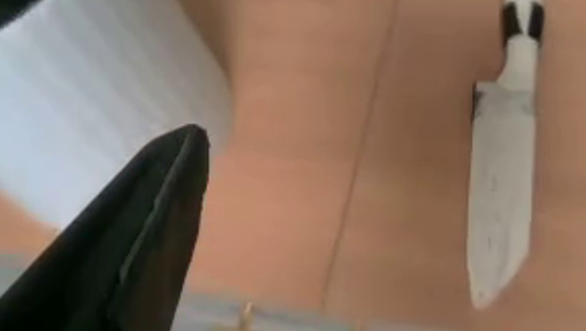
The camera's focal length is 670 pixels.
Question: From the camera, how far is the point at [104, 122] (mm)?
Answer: 400 millimeters

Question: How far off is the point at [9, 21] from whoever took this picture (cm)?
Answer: 33.4 centimeters

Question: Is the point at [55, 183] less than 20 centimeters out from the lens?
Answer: nope

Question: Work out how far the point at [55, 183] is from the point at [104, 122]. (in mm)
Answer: 56 millimeters

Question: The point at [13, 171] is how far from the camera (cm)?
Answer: 40.9 centimeters

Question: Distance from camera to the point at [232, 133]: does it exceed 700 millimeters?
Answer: nope

